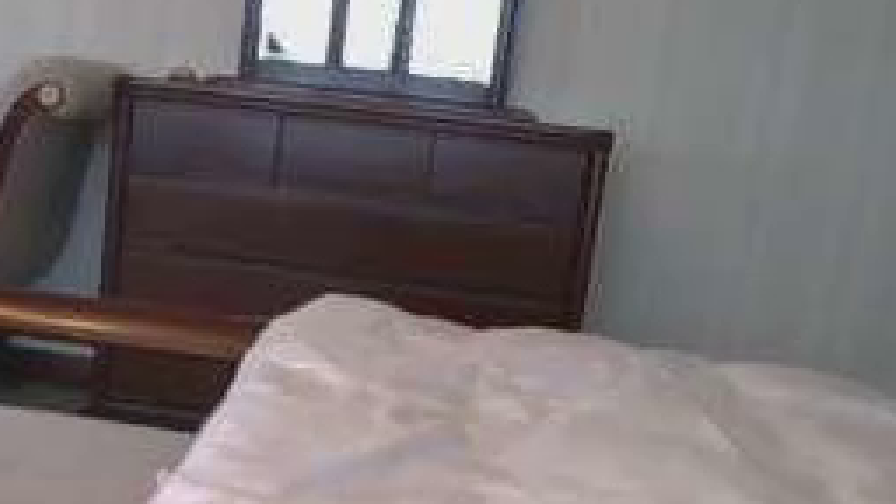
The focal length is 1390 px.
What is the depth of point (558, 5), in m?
3.573
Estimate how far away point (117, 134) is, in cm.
328.3
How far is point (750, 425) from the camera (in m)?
1.373
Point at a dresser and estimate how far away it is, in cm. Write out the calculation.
Position in the image: (260, 201)
Opposite edges: (108, 182), (592, 240)
Size in the image = sqrt((592 - 108)^2 + (240 - 182)^2) = 487 px
True size: about 114.2 cm
Depth = focal length * true size / size in the image = 1390 * 114.2 / 487 = 326.0 cm
